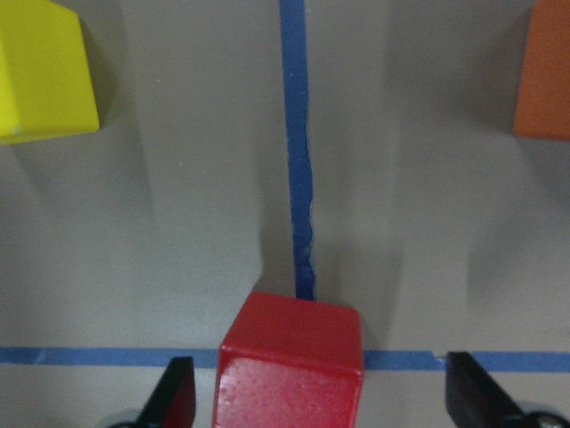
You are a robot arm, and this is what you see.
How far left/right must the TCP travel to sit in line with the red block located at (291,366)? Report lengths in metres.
0.01 metres left.
